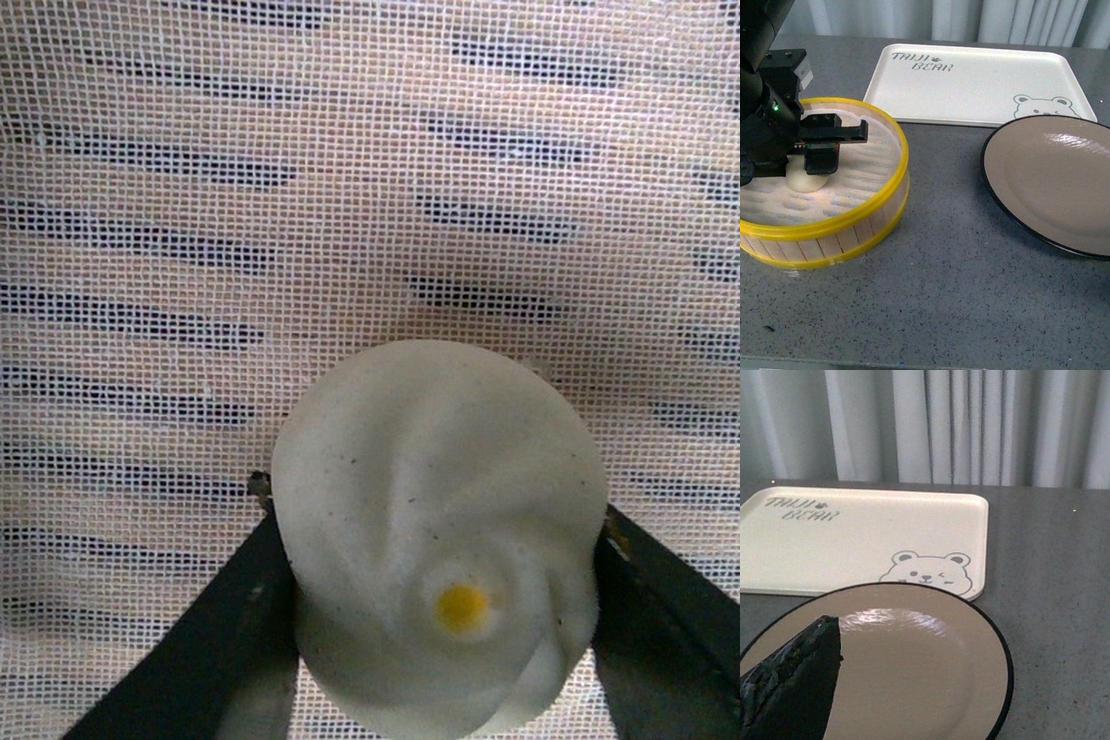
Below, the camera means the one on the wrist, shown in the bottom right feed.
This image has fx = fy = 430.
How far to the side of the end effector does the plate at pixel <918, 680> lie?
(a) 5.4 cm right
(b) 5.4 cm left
(b) 5.4 cm left
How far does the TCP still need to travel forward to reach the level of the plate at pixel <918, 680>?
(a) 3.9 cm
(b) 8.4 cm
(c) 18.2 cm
(c) 18.2 cm
